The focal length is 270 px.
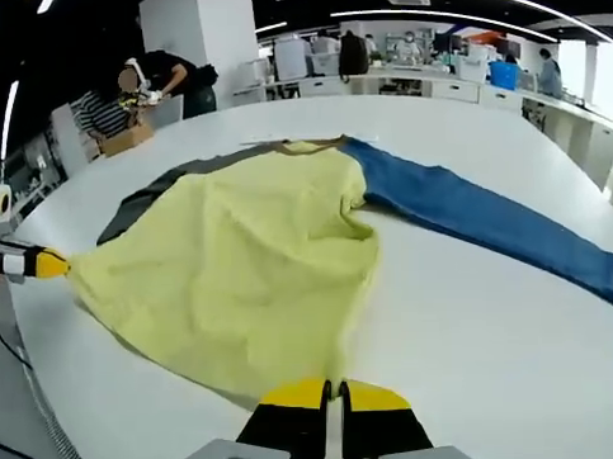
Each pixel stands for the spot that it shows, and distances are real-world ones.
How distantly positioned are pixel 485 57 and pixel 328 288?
95.87 inches

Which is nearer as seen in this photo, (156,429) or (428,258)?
(156,429)

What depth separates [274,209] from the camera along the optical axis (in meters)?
0.270

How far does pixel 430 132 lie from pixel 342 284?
1.450 feet

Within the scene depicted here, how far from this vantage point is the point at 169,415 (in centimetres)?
12.9

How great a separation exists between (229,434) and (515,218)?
1.023ft

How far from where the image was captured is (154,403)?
5.33 inches

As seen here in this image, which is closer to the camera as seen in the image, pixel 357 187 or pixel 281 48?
pixel 357 187

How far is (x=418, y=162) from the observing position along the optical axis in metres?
0.359

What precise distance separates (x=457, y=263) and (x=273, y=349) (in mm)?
149

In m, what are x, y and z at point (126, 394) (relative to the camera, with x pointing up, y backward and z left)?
(-0.119, -0.141, 0.141)

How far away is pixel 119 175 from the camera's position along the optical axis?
0.652m

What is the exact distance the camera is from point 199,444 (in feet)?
0.370

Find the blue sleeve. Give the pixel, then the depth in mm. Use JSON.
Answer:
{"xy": [485, 223], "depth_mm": 221}

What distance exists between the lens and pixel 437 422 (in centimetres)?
10.2

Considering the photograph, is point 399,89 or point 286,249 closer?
point 286,249

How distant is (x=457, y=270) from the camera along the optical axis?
0.179 m

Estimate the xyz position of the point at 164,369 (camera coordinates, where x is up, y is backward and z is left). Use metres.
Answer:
(-0.098, -0.157, 0.106)
